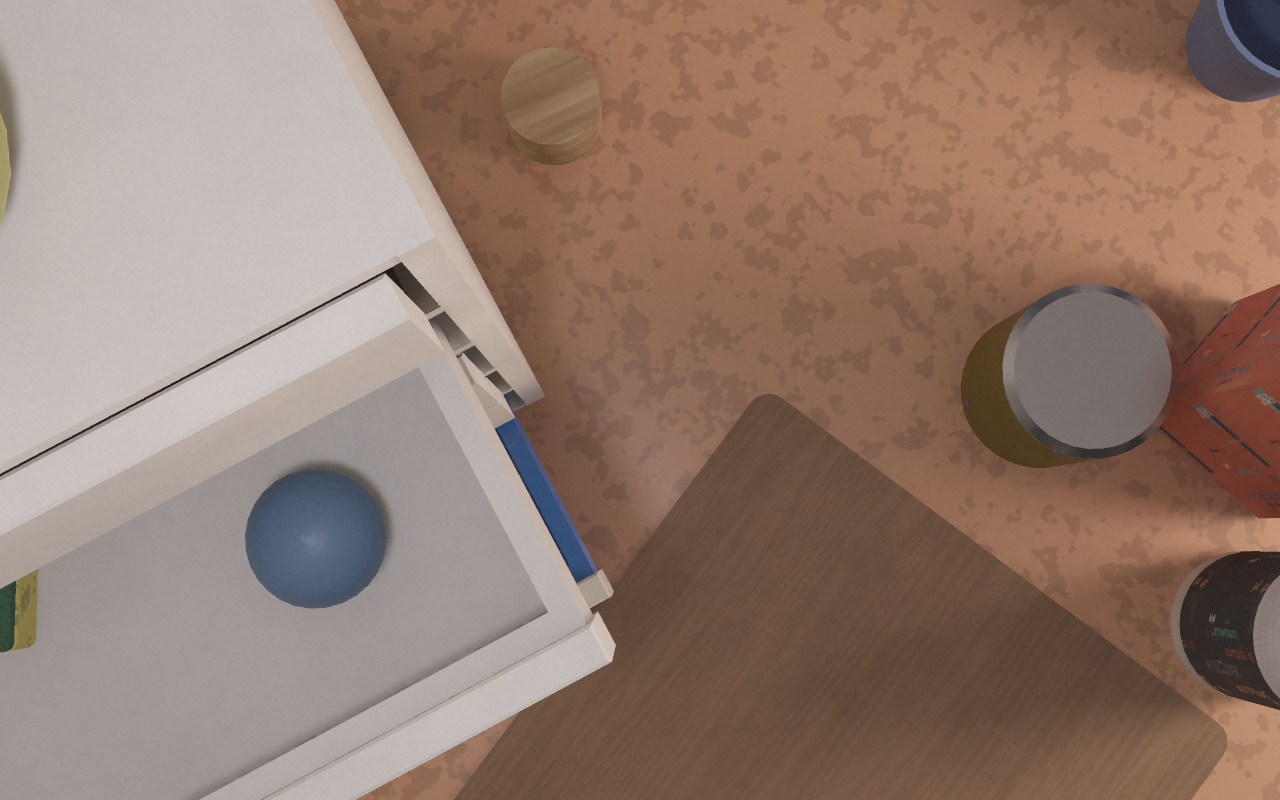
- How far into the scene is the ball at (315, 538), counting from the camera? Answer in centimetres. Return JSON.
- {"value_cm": 54.2}
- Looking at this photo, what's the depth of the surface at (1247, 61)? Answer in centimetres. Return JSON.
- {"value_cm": 80.5}
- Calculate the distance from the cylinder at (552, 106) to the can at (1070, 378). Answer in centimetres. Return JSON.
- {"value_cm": 26.4}
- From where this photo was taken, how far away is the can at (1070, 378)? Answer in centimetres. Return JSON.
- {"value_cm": 76.9}
